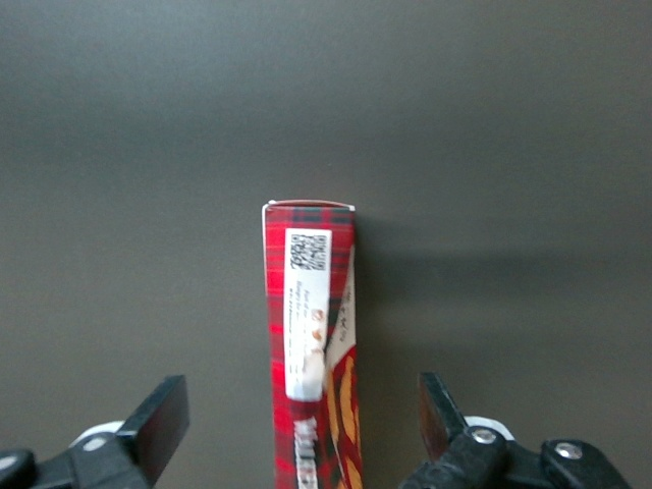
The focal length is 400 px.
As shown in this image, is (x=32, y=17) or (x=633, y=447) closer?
(x=633, y=447)

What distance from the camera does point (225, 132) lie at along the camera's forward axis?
28.6 cm

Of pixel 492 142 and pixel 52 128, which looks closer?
pixel 492 142

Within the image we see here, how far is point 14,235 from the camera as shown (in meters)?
0.299

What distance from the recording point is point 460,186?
0.906 feet

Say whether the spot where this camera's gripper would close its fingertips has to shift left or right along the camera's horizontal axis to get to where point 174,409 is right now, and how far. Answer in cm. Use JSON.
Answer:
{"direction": "left", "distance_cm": 4.1}

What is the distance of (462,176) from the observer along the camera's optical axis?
0.276 meters

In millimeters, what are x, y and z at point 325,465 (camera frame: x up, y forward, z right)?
(-99, 182, -2)

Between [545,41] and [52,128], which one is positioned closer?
[545,41]

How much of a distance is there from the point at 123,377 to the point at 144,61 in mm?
236

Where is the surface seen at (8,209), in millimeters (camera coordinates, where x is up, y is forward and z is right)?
(31, 299, -244)

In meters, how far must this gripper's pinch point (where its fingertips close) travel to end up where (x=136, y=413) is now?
0.064

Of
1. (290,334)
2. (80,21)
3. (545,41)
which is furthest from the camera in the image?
(80,21)

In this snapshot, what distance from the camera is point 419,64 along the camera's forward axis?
27.6 cm

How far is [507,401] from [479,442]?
0.206 m

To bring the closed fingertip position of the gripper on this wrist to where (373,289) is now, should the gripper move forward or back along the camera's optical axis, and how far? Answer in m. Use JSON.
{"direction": "forward", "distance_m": 0.118}

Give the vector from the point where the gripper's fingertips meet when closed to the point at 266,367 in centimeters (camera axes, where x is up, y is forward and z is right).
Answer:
(-3.3, 12.5, -3.3)

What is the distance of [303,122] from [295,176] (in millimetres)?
39

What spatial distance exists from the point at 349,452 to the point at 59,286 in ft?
0.802

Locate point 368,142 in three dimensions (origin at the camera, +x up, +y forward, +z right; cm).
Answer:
(7.6, 28.0, 2.8)

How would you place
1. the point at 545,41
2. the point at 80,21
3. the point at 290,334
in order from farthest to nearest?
the point at 80,21
the point at 545,41
the point at 290,334

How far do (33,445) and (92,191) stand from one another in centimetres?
20.0

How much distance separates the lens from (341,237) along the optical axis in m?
0.183

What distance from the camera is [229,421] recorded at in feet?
0.953

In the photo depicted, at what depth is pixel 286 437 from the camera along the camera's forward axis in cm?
17.9

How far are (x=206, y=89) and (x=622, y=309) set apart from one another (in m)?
0.332

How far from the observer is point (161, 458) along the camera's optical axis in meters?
0.125
